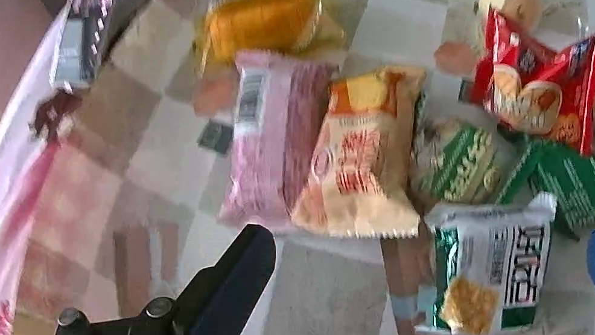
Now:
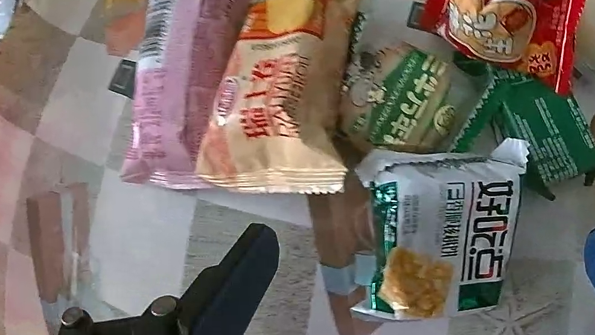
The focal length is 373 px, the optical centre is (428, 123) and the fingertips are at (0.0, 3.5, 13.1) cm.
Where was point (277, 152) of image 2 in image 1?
[365, 205]
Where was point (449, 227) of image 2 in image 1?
[495, 262]
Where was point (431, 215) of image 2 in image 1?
[482, 252]
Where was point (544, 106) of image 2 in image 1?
[570, 165]
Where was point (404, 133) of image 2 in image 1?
[460, 190]
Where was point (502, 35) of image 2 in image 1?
[536, 112]
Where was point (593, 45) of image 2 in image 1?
out of view
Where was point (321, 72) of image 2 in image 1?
[396, 143]
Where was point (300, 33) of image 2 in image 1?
[378, 111]
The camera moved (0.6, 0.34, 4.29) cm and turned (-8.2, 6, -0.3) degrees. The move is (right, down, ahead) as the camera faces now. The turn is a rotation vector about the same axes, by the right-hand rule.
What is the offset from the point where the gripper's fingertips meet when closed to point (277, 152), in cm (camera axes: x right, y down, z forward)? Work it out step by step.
In image 1: (365, 205)
Lens distortion: too large to triangulate
Depth: about 12.0 cm
Right of the camera: about -5.2 cm
Down from the camera: about 1.0 cm
Offset = (right, down, depth) - fingertips = (-5.2, 1.0, 12.0) - (0.0, 3.5, 13.1) = (-5.2, -2.5, -1.1) cm
Would closing now pinch that exact spot? no
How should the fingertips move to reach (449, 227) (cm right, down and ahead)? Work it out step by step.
In image 1: (495, 262)
Lens distortion: too large to triangulate
Depth: about 12.7 cm
Right of the camera: about 0.7 cm
Down from the camera: about 3.7 cm
Offset = (right, down, depth) - fingertips = (0.7, 3.7, 12.7) - (0.0, 3.5, 13.1) = (0.7, 0.2, -0.4) cm
Would closing now pinch that exact spot? yes
